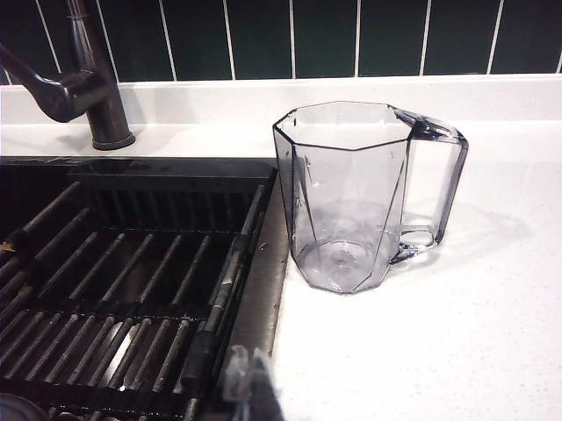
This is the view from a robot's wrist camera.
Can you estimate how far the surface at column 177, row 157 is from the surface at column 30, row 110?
Approx. 0.28 metres.

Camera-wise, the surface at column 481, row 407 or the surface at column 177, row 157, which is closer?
The surface at column 481, row 407.

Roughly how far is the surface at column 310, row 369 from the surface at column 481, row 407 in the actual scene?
Approx. 0.08 metres.

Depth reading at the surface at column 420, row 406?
Approx. 0.19 metres.

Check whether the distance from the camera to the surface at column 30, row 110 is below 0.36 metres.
No.

